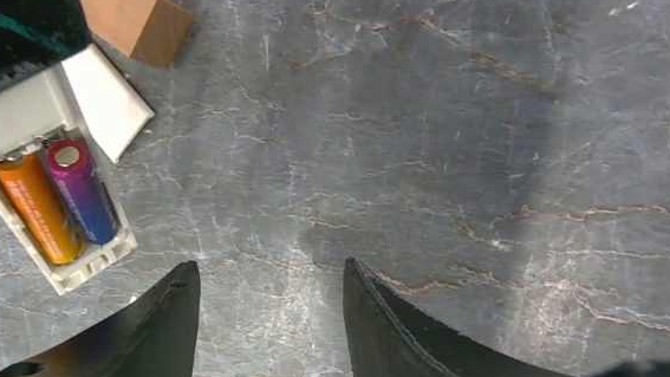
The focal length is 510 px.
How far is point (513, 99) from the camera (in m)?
0.160
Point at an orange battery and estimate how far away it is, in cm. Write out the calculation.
Position in the image: (21, 176)
Edges: (21, 218), (58, 198)
Size in the image = sqrt((58 - 21)**2 + (218 - 198)**2) = 42 px
Physical size ~ 1.0 cm
Distance from the camera = focal length * physical size / size in the image = 510 * 1.0 / 42 = 12.1 cm
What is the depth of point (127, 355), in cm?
8.0
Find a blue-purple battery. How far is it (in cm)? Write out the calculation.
Position in the image: (66, 156)
Edges: (65, 200), (102, 183)
Size in the image = sqrt((102 - 65)**2 + (200 - 183)**2) = 41 px
Physical size ~ 1.0 cm
Distance from the camera = focal length * physical size / size in the image = 510 * 1.0 / 41 = 12.4 cm
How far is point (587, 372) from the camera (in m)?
0.156
